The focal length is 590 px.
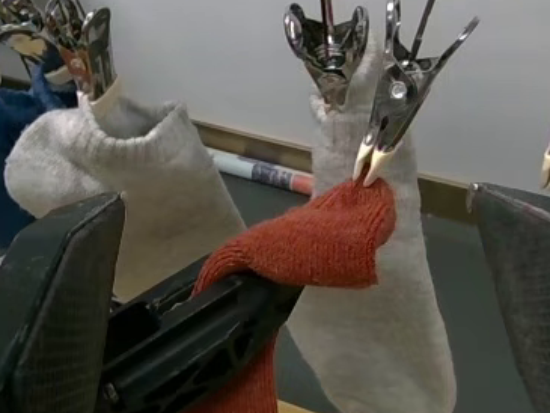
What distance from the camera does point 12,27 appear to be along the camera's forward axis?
227 millimetres

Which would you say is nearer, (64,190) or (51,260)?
(51,260)

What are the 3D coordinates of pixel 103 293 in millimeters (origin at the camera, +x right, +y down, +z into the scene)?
(-26, 13, 90)

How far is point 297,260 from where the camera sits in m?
0.151

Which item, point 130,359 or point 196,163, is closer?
point 130,359

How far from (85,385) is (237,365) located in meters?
0.077

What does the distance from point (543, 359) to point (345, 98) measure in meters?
0.121

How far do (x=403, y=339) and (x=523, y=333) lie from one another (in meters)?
0.173

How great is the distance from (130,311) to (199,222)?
11.6 centimetres

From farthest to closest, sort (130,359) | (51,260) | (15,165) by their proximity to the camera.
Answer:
(15,165) → (130,359) → (51,260)

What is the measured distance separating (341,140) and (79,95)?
108mm

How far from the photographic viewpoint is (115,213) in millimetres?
99

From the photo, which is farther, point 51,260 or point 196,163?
point 196,163

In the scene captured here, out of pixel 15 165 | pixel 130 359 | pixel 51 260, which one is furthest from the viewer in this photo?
pixel 15 165

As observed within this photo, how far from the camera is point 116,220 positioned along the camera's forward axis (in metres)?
0.099

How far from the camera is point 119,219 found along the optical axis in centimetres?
10.2

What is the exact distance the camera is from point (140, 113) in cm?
24.6

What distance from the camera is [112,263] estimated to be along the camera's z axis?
0.097 meters

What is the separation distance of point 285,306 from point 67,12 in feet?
0.470

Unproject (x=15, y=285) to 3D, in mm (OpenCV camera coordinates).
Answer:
(-31, 9, 71)

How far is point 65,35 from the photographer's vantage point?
219 millimetres

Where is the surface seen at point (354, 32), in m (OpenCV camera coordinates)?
(0.025, -0.055, 0.183)

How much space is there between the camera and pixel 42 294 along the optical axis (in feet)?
0.228
